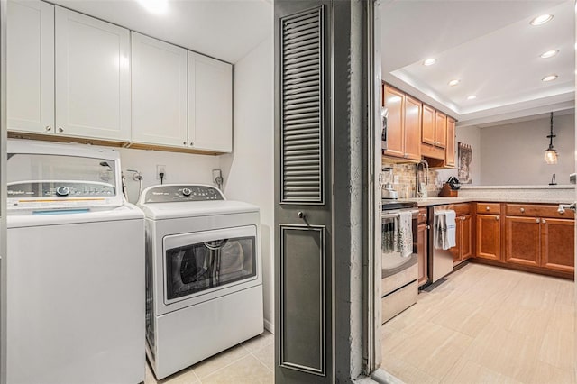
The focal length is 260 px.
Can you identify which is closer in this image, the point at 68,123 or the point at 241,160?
the point at 68,123

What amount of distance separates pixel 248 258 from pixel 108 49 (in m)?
1.74

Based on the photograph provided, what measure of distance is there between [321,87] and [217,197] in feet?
4.60

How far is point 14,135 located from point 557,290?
4727 mm

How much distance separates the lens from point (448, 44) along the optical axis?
1.93m

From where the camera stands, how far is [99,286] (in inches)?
52.6

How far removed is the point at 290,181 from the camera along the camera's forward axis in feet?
4.42

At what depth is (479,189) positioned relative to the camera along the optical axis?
154 inches

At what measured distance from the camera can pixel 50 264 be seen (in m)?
1.22

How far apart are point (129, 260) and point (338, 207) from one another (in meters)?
1.18

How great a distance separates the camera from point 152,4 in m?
1.59

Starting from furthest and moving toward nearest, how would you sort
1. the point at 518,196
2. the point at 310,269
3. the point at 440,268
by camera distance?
the point at 518,196 > the point at 440,268 > the point at 310,269

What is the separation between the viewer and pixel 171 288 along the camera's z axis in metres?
1.53

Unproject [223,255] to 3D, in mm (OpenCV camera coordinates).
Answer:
(-449, 436, 1759)

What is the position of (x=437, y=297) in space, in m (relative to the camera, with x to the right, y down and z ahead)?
(1.42, 1.01, 2.45)

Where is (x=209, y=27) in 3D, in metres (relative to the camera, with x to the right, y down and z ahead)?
(-0.56, -1.18, 1.83)

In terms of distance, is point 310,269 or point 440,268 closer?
point 310,269

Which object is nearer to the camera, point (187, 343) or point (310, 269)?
point (310, 269)

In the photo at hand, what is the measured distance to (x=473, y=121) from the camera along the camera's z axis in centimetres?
393

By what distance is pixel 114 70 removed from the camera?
5.82 ft

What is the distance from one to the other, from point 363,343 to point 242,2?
6.84 ft

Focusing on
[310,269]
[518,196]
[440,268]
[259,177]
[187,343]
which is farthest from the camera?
[518,196]

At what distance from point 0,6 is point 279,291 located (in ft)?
5.13
